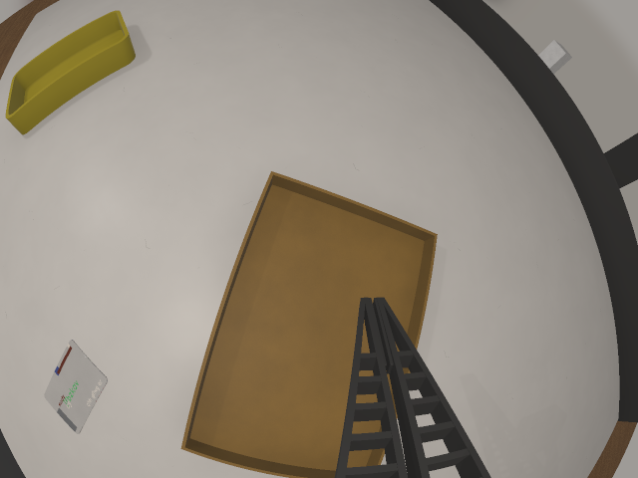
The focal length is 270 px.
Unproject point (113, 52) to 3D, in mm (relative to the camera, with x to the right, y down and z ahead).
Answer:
(-263, -239, 213)

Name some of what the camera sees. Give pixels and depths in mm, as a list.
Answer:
- card (75,386): 148 mm
- tray (302,330): 211 mm

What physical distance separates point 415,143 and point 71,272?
1.305 feet

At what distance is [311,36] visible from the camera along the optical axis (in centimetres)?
32.1

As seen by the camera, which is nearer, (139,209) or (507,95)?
(139,209)

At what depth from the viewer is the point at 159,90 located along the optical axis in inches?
9.69

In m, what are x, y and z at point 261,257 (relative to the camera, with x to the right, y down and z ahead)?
(-0.048, 0.015, 0.220)

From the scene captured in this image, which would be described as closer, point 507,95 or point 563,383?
point 563,383

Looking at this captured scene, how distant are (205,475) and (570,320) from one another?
0.542m

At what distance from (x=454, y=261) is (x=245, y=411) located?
250 millimetres

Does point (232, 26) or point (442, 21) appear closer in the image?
point (232, 26)

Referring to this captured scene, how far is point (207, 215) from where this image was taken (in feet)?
0.730

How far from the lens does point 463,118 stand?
0.340 m

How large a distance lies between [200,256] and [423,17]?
0.658 metres

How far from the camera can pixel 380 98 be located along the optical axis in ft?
1.009

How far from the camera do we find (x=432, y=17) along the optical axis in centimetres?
44.9

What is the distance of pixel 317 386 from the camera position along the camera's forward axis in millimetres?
201

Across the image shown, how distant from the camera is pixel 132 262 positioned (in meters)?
0.196
